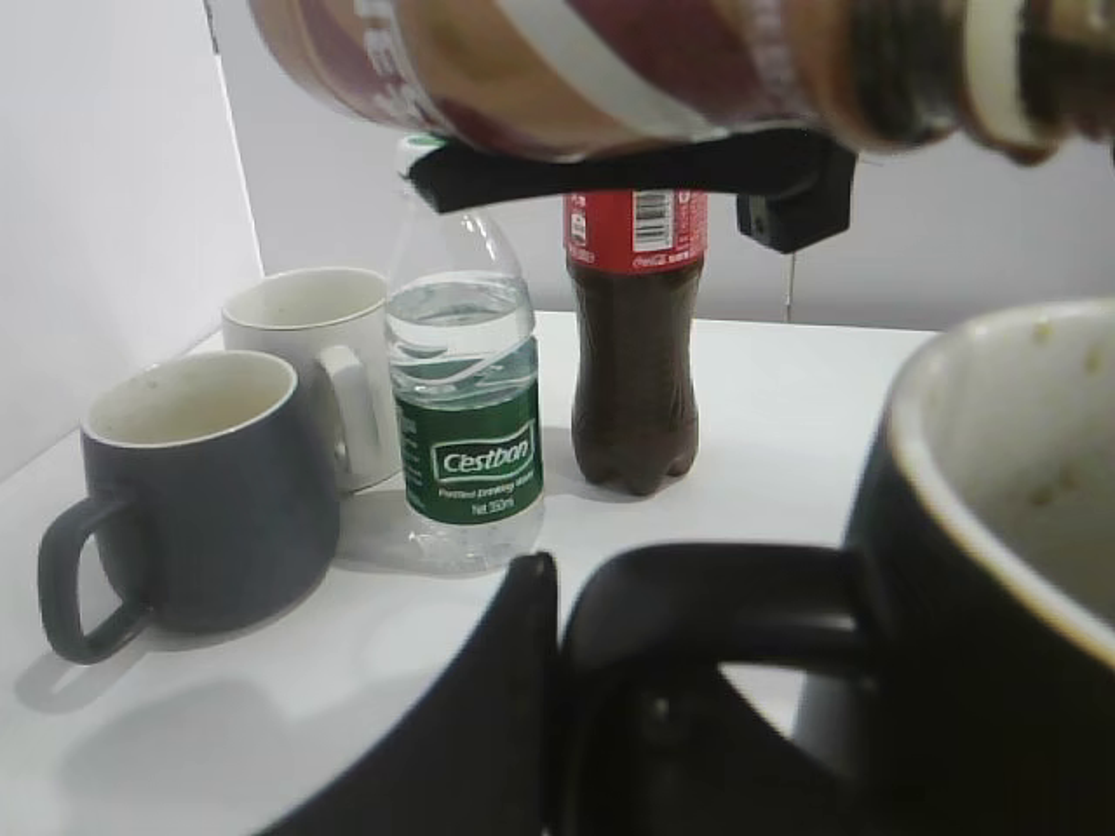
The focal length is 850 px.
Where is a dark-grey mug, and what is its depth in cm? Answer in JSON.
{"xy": [194, 490], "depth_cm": 30.4}
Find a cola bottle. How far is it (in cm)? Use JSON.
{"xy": [631, 333], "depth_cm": 37.9}
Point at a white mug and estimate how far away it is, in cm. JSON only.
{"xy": [323, 373], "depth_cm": 38.2}
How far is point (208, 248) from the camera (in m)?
0.608
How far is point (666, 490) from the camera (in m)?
0.411
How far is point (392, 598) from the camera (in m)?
0.350
